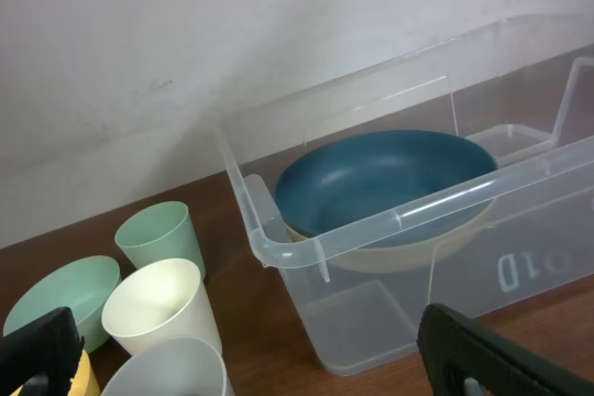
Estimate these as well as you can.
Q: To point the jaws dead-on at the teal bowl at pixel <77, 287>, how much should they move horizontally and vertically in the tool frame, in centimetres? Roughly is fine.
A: 20 cm to the left, then 20 cm down
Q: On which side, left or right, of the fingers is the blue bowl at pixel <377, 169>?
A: Right
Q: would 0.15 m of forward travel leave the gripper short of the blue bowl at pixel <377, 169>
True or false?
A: True
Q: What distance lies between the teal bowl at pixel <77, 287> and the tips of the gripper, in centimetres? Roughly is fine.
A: 39 cm
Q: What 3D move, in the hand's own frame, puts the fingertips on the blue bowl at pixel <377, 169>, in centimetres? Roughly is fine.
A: 15 cm to the right, then 8 cm down, then 32 cm forward
